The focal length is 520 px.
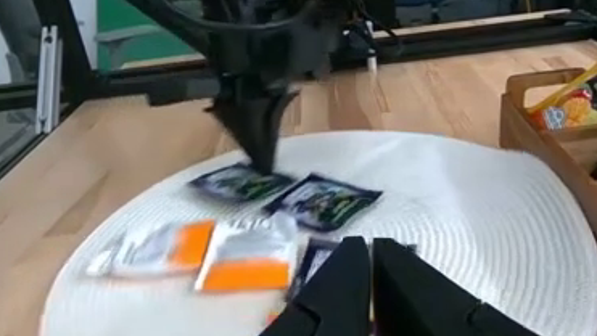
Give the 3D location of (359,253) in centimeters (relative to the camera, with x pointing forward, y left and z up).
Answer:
(9.5, -1.1, -1.6)

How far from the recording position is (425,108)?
571 mm

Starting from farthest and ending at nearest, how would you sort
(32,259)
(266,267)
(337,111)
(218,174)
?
(337,111)
(218,174)
(32,259)
(266,267)

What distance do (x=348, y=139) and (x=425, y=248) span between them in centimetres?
19.5

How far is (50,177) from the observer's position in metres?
0.548

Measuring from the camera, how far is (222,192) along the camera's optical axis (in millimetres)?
460

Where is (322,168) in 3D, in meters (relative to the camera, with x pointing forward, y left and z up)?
(0.477, -0.023, 0.000)

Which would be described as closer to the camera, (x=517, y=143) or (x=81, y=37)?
(x=517, y=143)

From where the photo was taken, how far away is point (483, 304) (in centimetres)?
7.2

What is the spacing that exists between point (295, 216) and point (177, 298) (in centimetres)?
11.1

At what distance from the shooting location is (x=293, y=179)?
465mm

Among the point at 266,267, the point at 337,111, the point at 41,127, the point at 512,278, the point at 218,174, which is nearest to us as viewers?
the point at 512,278

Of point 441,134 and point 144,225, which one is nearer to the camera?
point 144,225

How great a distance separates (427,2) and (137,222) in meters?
3.226

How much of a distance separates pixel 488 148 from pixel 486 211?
10.3cm

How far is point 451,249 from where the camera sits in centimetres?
34.7

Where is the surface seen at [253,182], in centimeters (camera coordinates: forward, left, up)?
(47.1, 4.0, -1.3)

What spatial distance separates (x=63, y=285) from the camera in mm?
375

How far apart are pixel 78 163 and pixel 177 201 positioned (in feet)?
0.583

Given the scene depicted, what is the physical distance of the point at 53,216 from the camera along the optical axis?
47.2 centimetres

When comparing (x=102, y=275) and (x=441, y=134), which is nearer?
(x=102, y=275)

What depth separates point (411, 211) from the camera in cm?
39.5

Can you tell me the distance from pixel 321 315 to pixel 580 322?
0.260 m
